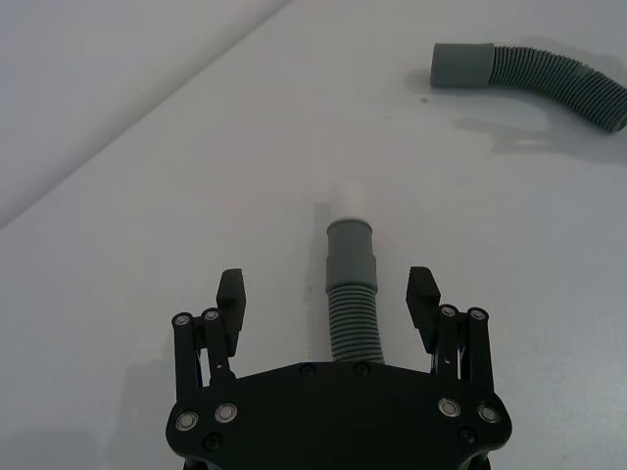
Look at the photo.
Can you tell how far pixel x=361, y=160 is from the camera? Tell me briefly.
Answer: Looking through the camera, pixel x=361, y=160 is about 0.265 m away.
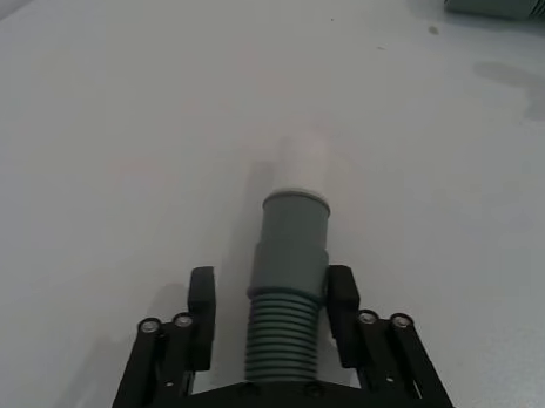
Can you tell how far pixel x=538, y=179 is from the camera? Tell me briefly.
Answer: Looking through the camera, pixel x=538, y=179 is about 0.201 m away.
